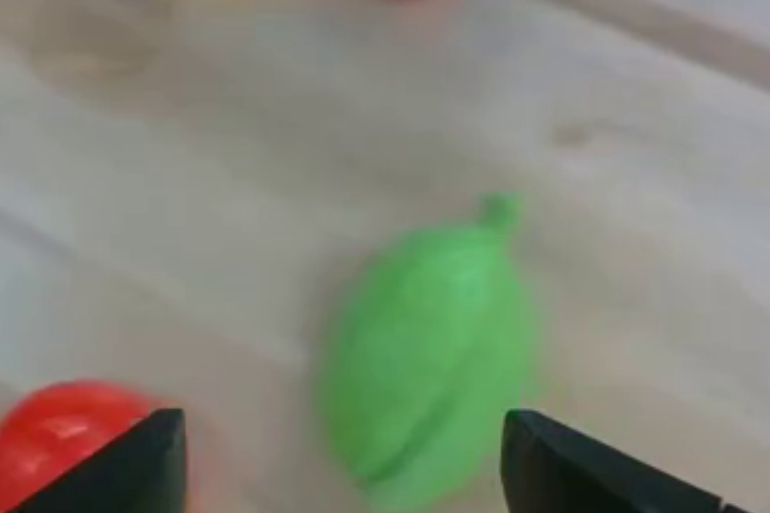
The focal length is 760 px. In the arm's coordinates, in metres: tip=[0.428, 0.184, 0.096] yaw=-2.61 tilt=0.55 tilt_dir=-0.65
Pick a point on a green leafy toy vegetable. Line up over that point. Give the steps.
Green leafy toy vegetable: pixel (427, 353)
Where the gripper would land: (404, 435)
Gap right in the image ~ 0.006 m
Gap up in the image ~ 0.018 m
Image right, in the arm's axes = (cos(yaw), sin(yaw)) = (cos(-2.61), sin(-2.61)) = (-0.862, -0.507)
Image up, in the arm's axes = (-sin(yaw), cos(yaw)) = (0.507, -0.862)
Move = gap right * image right + gap up * image up = 0.006 * (-0.862, -0.507) + 0.018 * (0.507, -0.862) = (0.004, -0.019) m
New position = tip + move = (0.428, 0.184) + (0.004, -0.019) = (0.432, 0.165) m
Length of the move = sqrt(0.004**2 + (-0.019)**2) = 0.019 m
Lined up before the move (within 0.02 m)? 0.019 < 0.02, so yes
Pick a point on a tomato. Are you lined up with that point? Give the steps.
Tomato: pixel (77, 412)
Where the gripper would land: (404, 435)
Gap right in the image ~ -0.083 m
Gap up in the image ~ 0.006 m
Image right, in the arm's axes = (cos(yaw), sin(yaw)) = (cos(-2.61), sin(-2.61)) = (-0.862, -0.507)
Image up, in the arm's axes = (-sin(yaw), cos(yaw)) = (0.507, -0.862)
Move = gap right * image right + gap up * image up = -0.083 * (-0.862, -0.507) + 0.006 * (0.507, -0.862) = (0.075, 0.037) m
New position = tip + move = (0.428, 0.184) + (0.075, 0.037) = (0.503, 0.221) m
Length of the move = sqrt(0.075**2 + 0.037**2) = 0.084 m
Lined up (within 0.02 m)? 0.084 >= 0.02, so no
